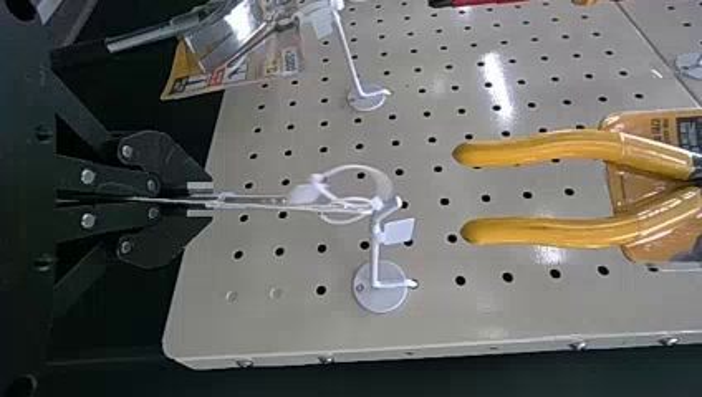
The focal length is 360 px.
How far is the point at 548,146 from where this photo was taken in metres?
0.15

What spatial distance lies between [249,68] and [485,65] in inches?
8.52

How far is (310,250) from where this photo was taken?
24.3cm

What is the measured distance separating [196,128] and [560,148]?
293 mm

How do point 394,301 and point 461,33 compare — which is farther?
point 461,33

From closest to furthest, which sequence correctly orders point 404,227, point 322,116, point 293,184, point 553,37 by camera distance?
point 404,227 → point 293,184 → point 322,116 → point 553,37

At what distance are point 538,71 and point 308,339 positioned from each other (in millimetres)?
293

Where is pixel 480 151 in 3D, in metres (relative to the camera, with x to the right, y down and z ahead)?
(0.054, -0.020, 0.158)

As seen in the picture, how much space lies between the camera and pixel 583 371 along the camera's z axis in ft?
0.70

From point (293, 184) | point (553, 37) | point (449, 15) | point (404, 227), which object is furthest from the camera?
point (449, 15)

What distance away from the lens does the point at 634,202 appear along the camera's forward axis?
15.7 cm

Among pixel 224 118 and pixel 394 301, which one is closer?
pixel 394 301

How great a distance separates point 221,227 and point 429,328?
0.522 feet

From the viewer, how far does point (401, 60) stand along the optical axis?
1.127 feet

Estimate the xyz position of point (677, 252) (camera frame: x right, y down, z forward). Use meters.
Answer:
(0.133, 0.023, 0.148)

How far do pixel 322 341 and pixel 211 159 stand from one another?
0.18 m

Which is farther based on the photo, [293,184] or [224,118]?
[224,118]

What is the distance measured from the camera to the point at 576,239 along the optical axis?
146 millimetres

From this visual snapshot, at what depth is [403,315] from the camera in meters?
0.21

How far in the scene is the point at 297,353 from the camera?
0.687 feet

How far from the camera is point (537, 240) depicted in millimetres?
149

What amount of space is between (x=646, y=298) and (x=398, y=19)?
0.33 m

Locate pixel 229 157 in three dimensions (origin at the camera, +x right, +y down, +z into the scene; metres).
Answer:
(-0.105, -0.032, 0.296)
